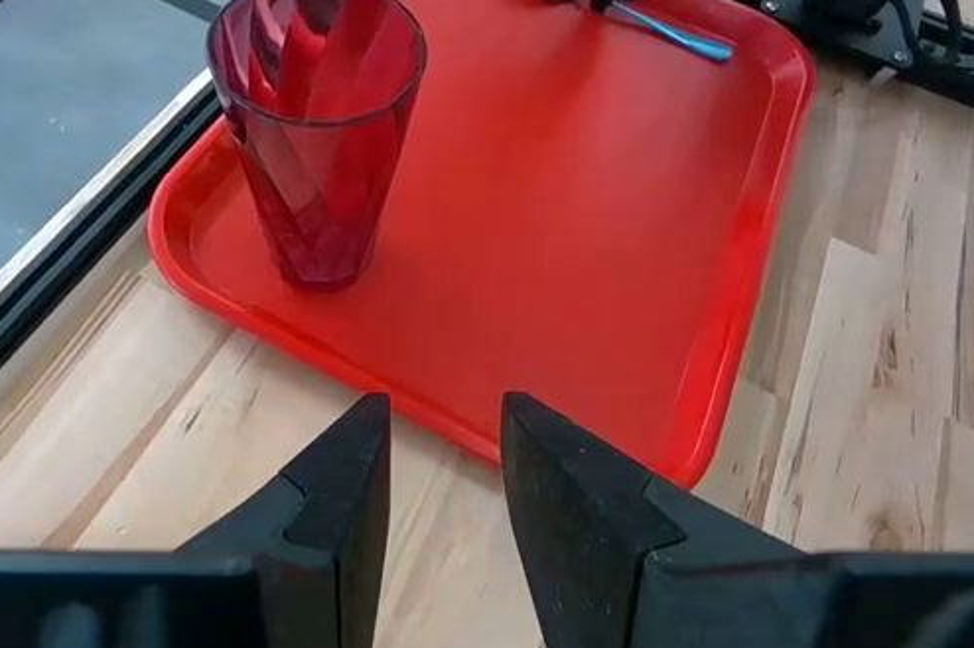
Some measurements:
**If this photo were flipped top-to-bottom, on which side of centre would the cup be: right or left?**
left

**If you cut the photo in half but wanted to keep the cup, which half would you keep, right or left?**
left

